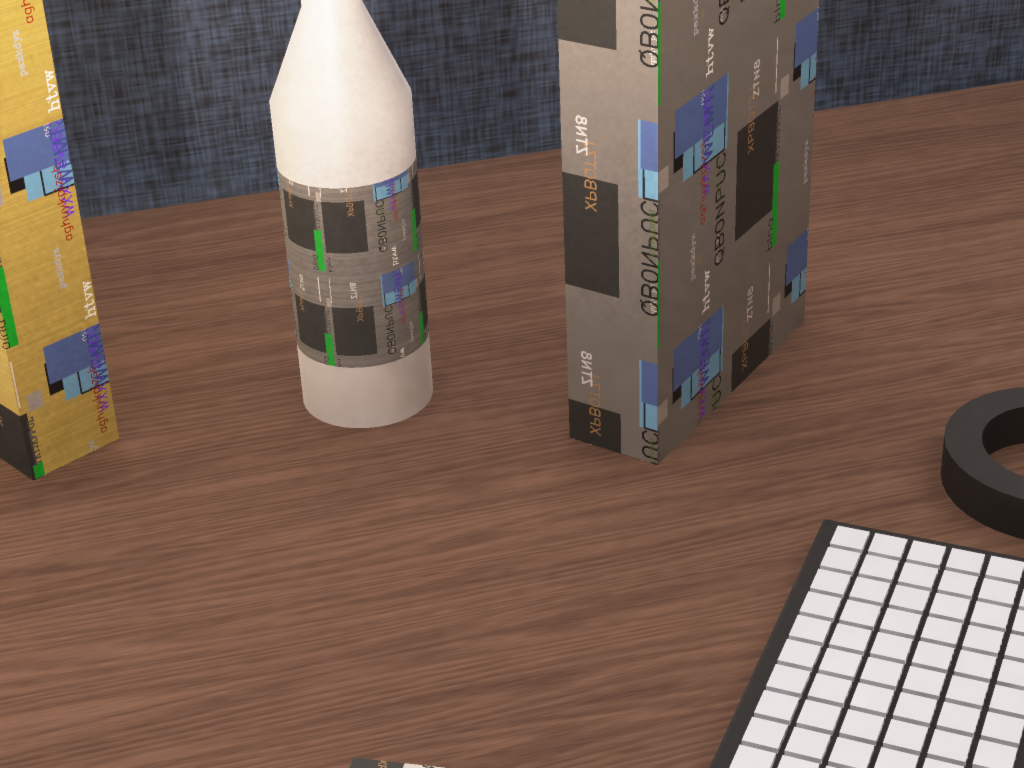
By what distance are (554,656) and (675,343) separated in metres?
0.200

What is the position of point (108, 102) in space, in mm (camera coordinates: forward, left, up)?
(1332, 286, 200)

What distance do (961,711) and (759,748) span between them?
3.60 inches

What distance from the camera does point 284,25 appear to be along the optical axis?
1.338m

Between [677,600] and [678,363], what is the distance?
0.148 meters

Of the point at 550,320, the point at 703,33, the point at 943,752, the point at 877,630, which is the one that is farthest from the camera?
the point at 550,320

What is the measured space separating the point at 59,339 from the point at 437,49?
1.530ft

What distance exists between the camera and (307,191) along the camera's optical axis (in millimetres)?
997

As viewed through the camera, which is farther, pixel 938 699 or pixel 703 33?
pixel 703 33

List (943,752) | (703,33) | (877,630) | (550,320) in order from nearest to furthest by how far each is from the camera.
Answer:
(943,752) < (877,630) < (703,33) < (550,320)

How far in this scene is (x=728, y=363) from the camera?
42.09 inches

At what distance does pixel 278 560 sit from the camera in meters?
0.963

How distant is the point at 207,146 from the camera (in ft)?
4.489

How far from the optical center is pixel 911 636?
86.5 cm

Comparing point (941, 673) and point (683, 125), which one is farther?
point (683, 125)

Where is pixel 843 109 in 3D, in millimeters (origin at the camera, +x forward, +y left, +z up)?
(1429, -252, 209)

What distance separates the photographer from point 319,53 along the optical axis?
968 millimetres

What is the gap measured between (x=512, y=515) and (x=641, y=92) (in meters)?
0.232

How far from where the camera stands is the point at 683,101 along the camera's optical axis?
93.6cm

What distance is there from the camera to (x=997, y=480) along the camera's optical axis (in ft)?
3.137

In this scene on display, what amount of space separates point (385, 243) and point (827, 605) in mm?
310

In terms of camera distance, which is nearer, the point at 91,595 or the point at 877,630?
the point at 877,630

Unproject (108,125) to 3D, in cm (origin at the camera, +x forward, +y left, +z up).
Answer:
(134.1, 28.8, 18.4)
